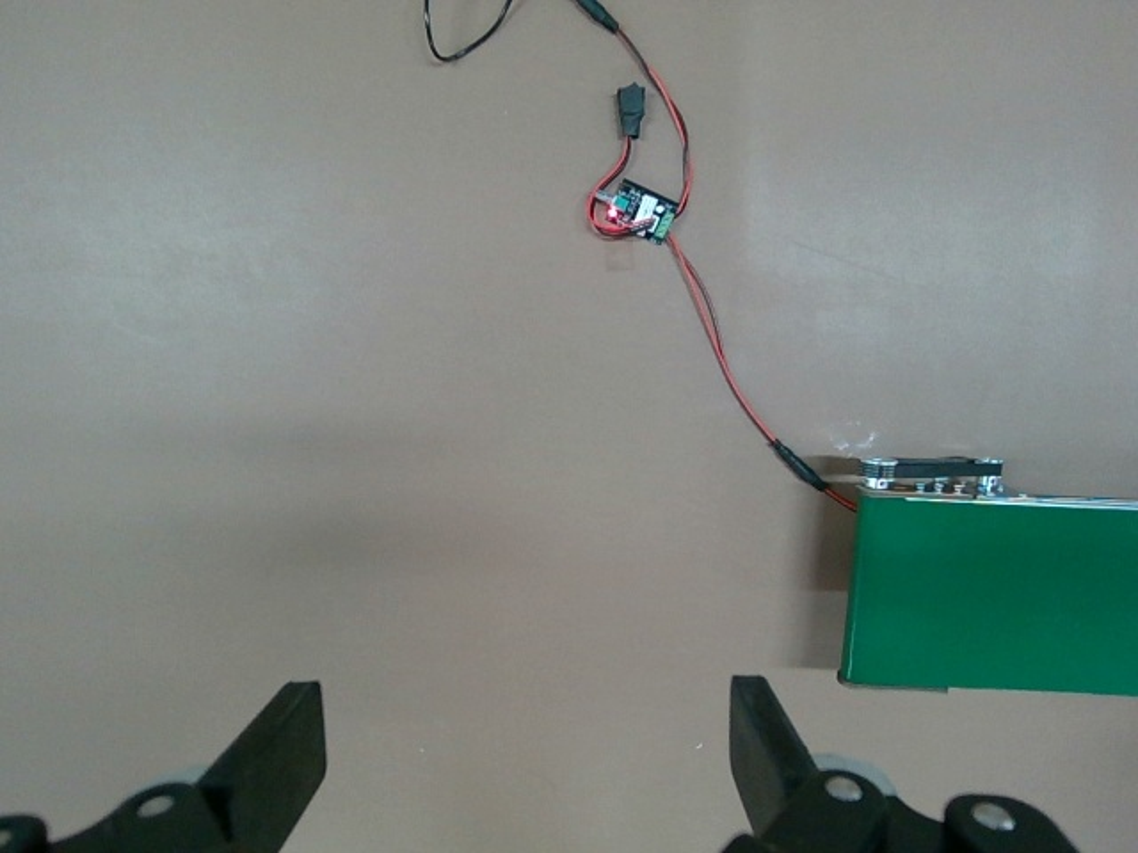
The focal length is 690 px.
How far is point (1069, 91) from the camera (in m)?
0.53
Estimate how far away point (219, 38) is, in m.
0.54
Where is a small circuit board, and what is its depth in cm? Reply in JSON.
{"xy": [637, 208], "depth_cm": 54.1}
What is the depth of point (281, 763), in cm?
12.9
